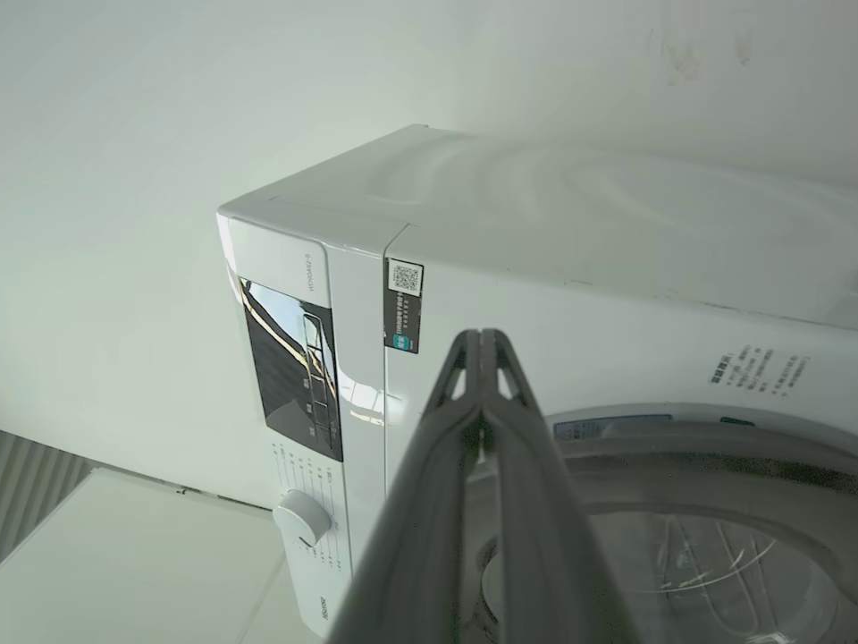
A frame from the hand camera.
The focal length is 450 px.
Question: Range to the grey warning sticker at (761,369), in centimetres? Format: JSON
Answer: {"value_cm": 26.9}

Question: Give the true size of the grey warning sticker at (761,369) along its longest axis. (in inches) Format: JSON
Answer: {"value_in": 2.0}

